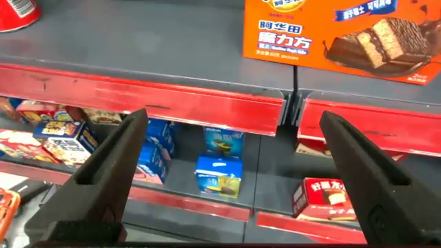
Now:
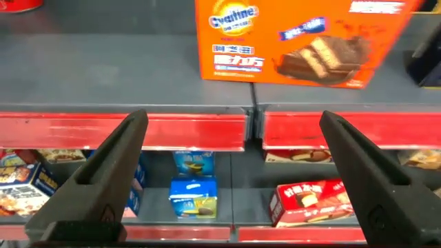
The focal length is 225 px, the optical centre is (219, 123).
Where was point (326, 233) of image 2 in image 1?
[350, 235]
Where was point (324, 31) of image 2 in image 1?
[394, 12]
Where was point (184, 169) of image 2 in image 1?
[212, 146]
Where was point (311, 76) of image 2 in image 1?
[365, 65]
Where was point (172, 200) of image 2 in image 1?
[197, 175]
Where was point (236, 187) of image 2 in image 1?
[262, 171]
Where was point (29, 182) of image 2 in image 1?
[75, 138]
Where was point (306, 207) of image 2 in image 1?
[332, 204]
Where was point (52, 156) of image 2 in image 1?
[95, 116]
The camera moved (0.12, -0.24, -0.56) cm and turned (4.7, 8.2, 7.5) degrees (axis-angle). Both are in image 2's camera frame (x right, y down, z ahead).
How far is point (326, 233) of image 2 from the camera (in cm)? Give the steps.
Match in image 1: (350, 235)
Lens distortion: small
Without the rotation = (350, 235) rotated by (-4.7, -8.2, -7.5) degrees = (328, 234)
Parallax in x = 328 - 326 = 2 px, too small to triangulate
Depth ≈ 54.4 cm
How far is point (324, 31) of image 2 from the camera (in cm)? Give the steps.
Match in image 1: (394, 12)
Lens distortion: small
Without the rotation = (394, 12) rotated by (-4.7, -8.2, -7.5) degrees = (330, 25)
Parallax in x = 330 - 324 = 6 px, too small to triangulate
Depth ≈ 20.4 cm
